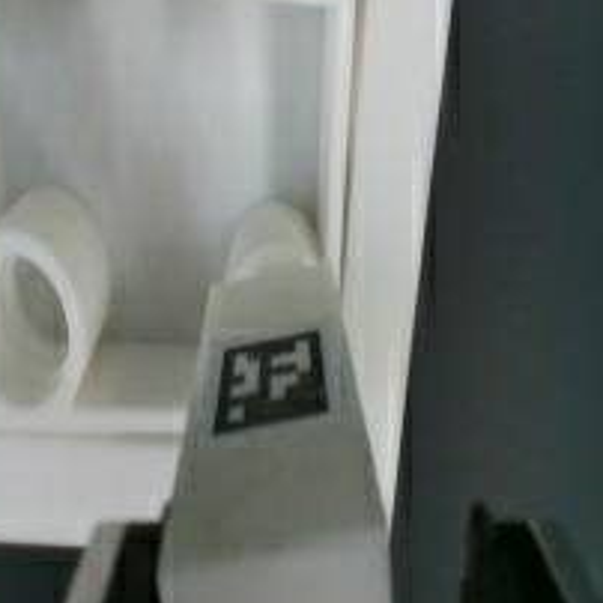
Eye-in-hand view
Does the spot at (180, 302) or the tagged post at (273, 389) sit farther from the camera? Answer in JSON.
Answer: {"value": "spot at (180, 302)"}
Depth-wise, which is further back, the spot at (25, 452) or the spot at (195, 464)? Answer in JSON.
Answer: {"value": "spot at (25, 452)"}
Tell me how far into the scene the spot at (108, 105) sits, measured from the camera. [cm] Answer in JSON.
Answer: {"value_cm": 14.0}
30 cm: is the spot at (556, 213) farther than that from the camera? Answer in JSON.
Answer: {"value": false}
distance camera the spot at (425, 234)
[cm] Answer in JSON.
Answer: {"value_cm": 15.9}
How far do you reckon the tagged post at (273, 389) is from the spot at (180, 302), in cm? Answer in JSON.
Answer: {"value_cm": 7.6}
